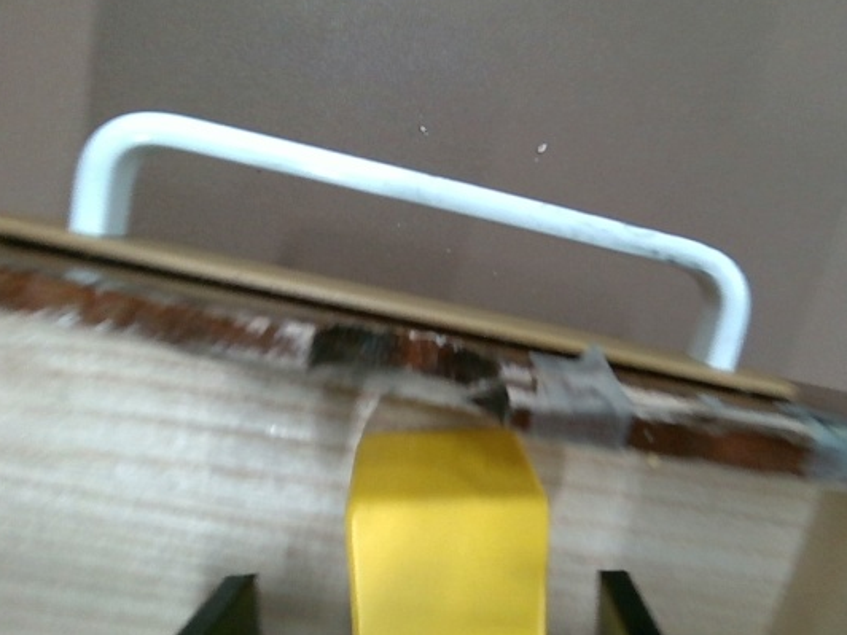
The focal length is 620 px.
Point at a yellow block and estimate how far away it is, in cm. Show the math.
Position in the image: (446, 513)
Edges: (349, 557), (546, 550)
Apparent size = √((546 - 349)² + (557 - 550)²) = 197 px
Physical size ≈ 4.1 cm
Depth = focal length × physical size / apparent size = 620 × 4.1 / 197 = 12.9 cm
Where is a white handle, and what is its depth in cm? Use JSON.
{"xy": [113, 150], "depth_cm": 13.3}
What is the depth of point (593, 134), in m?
0.278
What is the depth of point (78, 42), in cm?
24.9
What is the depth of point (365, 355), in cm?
12.3
